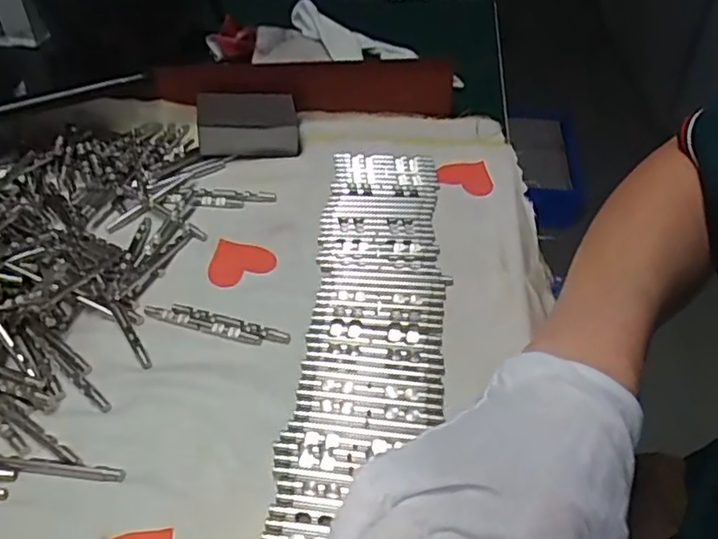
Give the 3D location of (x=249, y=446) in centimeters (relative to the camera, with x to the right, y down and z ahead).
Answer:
(-4.9, 7.9, 28.0)

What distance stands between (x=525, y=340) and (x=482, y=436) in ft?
0.349

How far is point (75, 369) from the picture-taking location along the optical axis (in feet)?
1.024

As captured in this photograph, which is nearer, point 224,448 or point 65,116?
point 224,448

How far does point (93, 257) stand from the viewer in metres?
0.371

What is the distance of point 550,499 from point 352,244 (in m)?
0.206

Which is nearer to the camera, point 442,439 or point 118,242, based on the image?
point 442,439

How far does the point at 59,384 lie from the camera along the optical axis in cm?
30.6

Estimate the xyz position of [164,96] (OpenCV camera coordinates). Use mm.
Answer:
(-141, -124, 464)

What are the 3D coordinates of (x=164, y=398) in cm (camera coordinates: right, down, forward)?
(-9.3, 6.2, 30.0)

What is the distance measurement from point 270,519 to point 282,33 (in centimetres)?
43.1

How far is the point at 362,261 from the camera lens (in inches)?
14.38

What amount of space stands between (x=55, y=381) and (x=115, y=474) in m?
0.065

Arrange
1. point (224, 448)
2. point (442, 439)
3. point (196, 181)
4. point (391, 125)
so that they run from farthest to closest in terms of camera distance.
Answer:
point (391, 125) > point (196, 181) > point (224, 448) > point (442, 439)

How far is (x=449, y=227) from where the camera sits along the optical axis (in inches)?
15.35

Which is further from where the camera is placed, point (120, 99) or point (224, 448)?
point (120, 99)

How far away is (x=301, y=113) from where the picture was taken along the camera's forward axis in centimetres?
47.5

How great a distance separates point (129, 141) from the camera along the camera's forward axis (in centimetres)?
44.1

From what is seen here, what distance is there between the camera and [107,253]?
37.3 centimetres

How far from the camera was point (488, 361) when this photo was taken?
316 mm

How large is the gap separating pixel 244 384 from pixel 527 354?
134 mm

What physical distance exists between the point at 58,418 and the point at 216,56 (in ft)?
1.142

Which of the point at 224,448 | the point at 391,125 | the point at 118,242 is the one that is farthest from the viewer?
the point at 391,125
